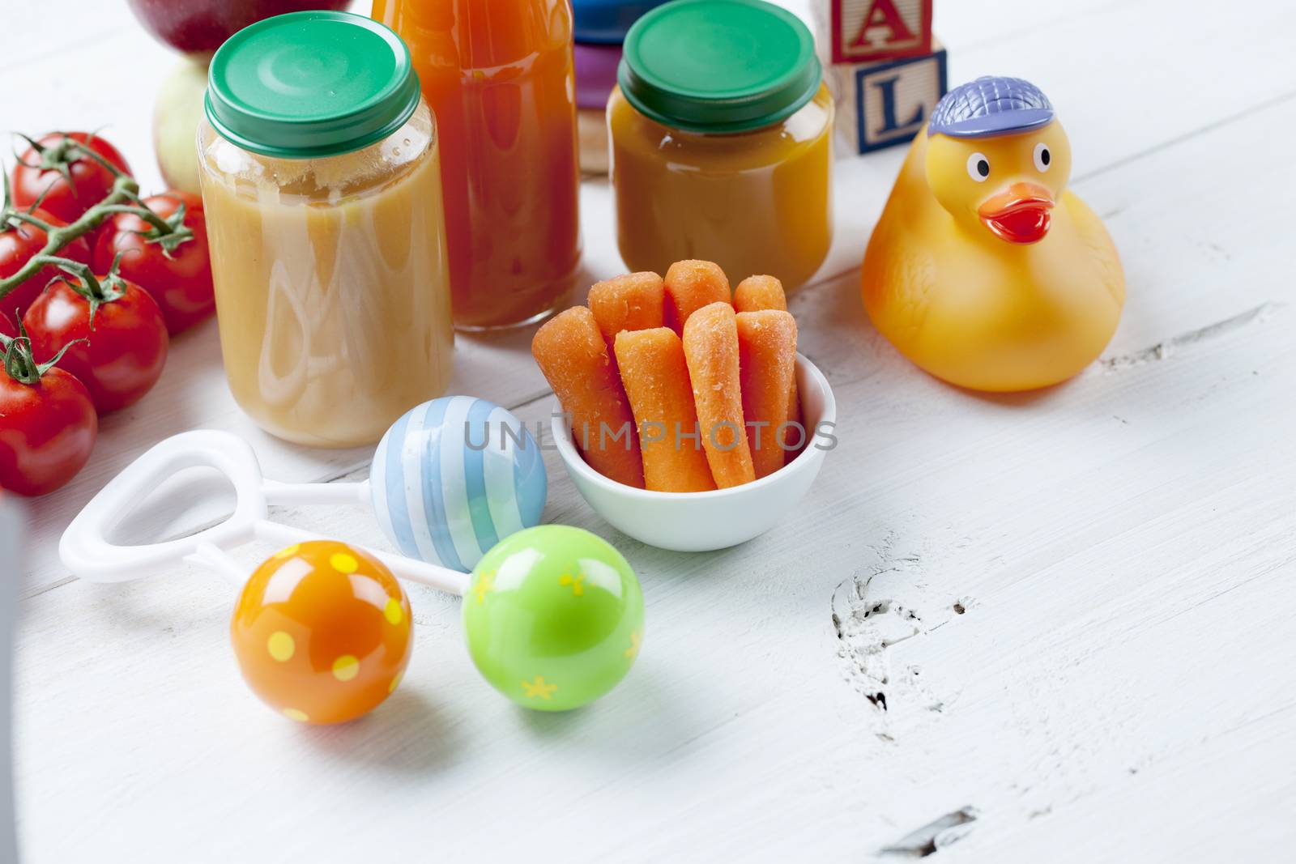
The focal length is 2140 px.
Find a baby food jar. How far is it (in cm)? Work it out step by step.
Position in the image: (327, 226)
Edges: (304, 12), (347, 443)
Apparent span = sqrt((347 - 304)**2 + (443 - 12)**2) = 433 px
Real span ~ 11.7 cm
Depth = focal length * real span / apparent span = 2140 * 11.7 / 433 = 57.8 cm
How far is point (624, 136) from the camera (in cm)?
63.8
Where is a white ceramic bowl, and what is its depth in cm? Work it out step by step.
Position in the image: (718, 504)
Edges: (599, 514), (829, 447)
Apparent span = sqrt((829 - 599)**2 + (514 - 447)**2) = 240 px
Real span ~ 6.3 cm
Depth = focal length * real span / apparent span = 2140 * 6.3 / 240 = 56.2 cm
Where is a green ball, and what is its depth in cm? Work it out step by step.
Position in the image: (554, 617)
Edges: (554, 525), (554, 710)
Apparent span = 710 - 525 = 185 px
Real span ~ 4.5 cm
Depth = focal length * real span / apparent span = 2140 * 4.5 / 185 = 52.1 cm
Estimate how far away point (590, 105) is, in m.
0.717
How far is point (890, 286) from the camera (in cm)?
63.8
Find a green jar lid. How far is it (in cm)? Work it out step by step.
Position in the image: (311, 84)
Edges: (207, 95), (418, 77)
Apparent span = sqrt((418 - 207)**2 + (95 - 77)**2) = 212 px
Real span ~ 5.5 cm
Depth = focal length * real span / apparent span = 2140 * 5.5 / 212 = 55.5 cm
